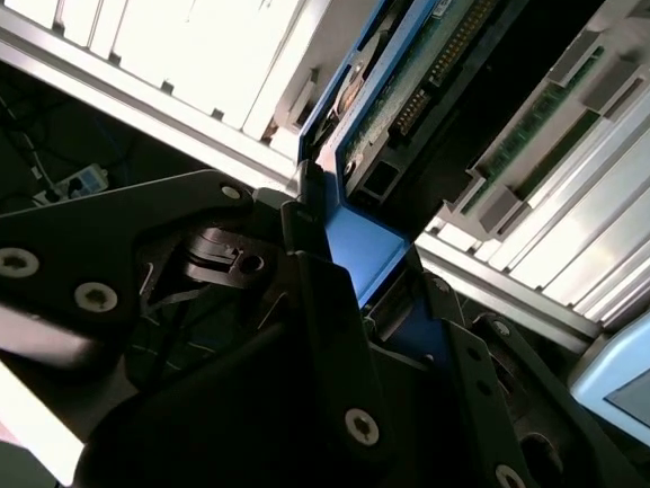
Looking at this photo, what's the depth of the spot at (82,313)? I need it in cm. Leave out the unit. 6.4
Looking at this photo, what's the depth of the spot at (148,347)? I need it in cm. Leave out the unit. 154.4
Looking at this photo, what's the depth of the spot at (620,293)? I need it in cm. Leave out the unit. 41.4
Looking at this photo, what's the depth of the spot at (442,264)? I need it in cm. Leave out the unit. 39.9
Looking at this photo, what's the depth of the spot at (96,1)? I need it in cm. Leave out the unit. 29.0
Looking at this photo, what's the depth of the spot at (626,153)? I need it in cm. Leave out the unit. 34.7
